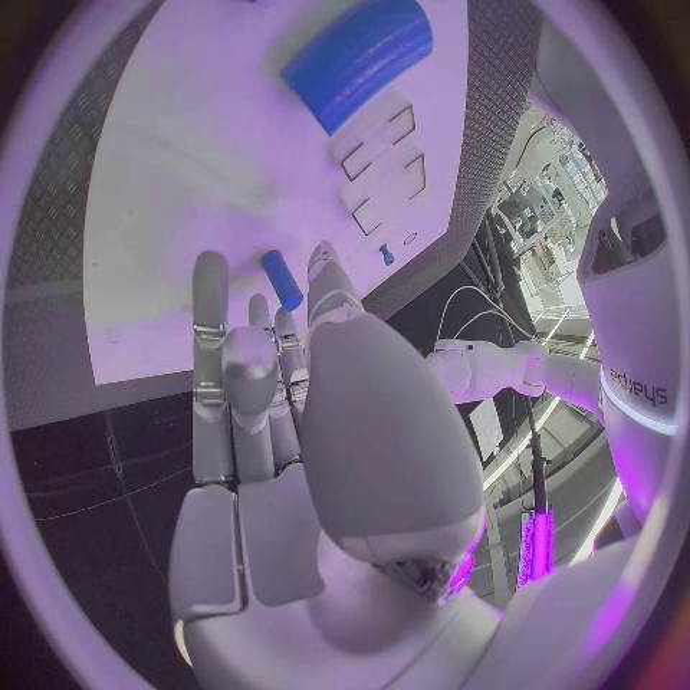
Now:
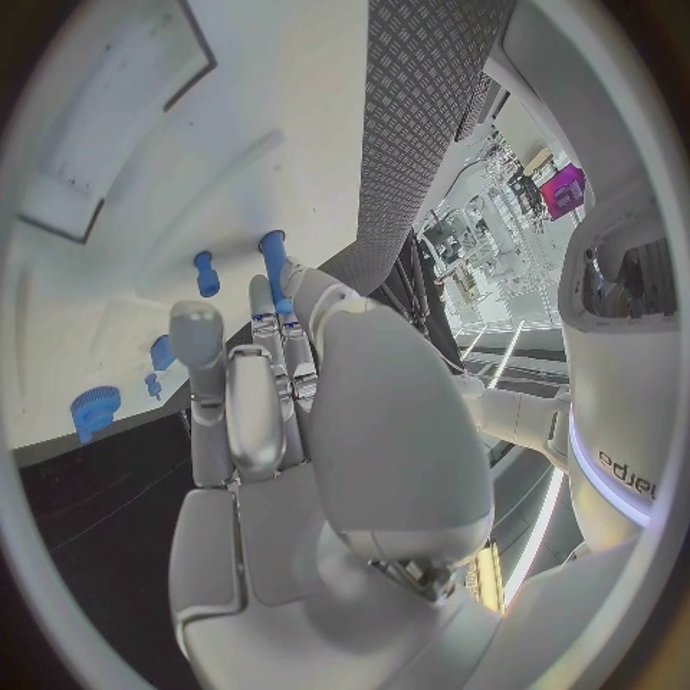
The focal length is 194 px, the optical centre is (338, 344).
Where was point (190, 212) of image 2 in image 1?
[386, 224]
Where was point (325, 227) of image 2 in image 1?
[432, 226]
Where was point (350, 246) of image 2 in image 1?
[442, 235]
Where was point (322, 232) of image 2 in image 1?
[430, 229]
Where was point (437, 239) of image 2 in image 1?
[513, 212]
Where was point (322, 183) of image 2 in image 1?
[435, 206]
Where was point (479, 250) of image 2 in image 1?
[557, 224]
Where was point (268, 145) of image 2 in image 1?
[419, 197]
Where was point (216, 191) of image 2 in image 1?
[398, 217]
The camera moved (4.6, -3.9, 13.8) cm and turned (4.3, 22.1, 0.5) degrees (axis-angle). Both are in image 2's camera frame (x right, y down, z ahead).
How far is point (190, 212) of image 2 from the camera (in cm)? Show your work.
Same point in image 1: (386, 224)
Lens distortion: too large to triangulate
Estimated depth ≈ 7.0 cm
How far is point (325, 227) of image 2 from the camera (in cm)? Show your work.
Same point in image 1: (432, 226)
Lens distortion: too large to triangulate
Estimated depth ≈ 16.8 cm
